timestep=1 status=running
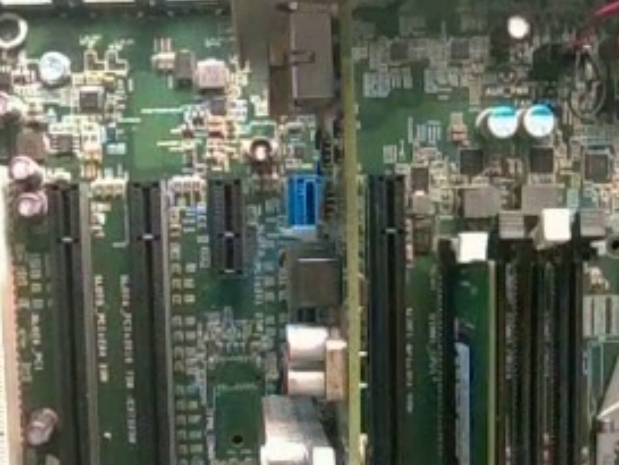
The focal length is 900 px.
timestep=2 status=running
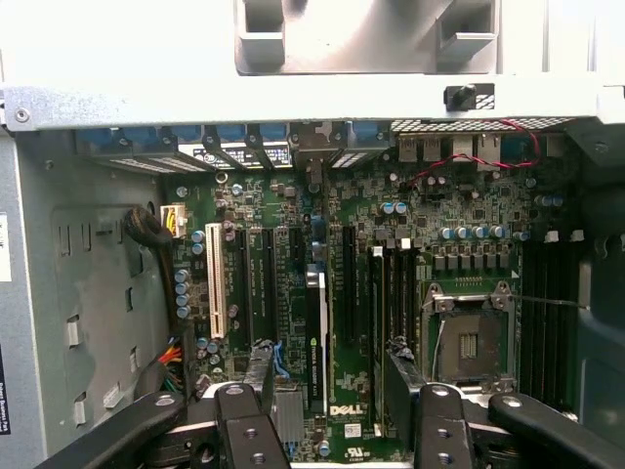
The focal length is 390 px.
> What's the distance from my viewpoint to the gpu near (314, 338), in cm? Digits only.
23.4
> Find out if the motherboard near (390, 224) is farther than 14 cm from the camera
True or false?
true
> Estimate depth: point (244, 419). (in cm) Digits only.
8.8
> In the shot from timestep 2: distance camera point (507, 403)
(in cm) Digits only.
9.5
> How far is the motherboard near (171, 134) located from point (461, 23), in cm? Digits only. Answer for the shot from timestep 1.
8.1
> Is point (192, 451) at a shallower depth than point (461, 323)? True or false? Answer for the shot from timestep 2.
true
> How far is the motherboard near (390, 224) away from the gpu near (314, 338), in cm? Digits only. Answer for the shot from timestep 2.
11.3
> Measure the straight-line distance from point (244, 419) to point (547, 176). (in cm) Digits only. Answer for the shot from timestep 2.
30.6
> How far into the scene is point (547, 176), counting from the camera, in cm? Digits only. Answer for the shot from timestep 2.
30.0
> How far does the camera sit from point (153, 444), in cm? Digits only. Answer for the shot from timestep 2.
8.6
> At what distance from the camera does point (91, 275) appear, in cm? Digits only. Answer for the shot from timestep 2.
19.5
